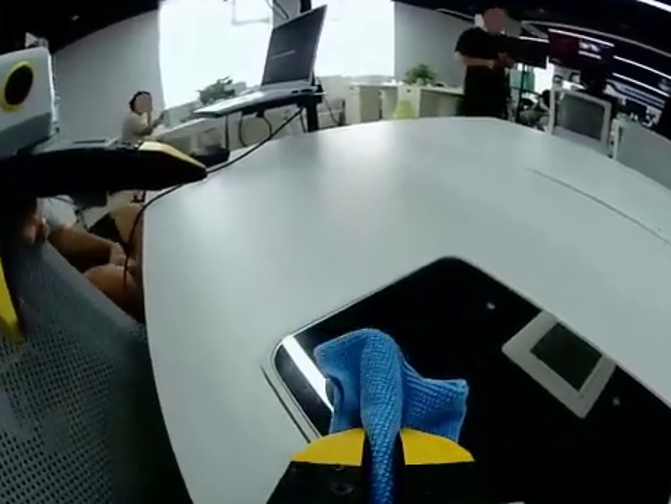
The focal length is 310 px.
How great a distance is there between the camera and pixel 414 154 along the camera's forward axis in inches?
19.80

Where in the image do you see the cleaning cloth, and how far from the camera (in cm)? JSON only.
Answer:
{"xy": [385, 384], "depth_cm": 10.9}

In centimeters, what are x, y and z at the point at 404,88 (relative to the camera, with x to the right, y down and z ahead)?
(80.3, -208.3, 340.7)

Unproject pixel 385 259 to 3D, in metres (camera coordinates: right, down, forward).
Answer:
(0.039, 0.005, 0.237)

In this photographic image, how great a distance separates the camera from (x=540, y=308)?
0.562 feet

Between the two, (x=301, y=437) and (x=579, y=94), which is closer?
(x=301, y=437)

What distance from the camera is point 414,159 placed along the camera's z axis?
46.9 centimetres

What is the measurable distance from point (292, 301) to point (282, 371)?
2.38 inches

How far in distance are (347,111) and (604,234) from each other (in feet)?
15.596

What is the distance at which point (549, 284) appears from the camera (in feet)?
0.642

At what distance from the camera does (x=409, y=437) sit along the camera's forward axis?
8.6cm

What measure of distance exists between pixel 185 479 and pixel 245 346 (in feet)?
0.289

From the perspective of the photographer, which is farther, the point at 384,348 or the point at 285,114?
the point at 285,114

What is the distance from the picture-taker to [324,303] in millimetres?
202

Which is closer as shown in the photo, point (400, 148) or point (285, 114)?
point (400, 148)

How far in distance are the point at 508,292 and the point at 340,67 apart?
16.514 ft

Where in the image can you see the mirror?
(524, 421)

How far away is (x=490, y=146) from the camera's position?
1.893ft

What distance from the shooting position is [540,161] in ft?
1.653
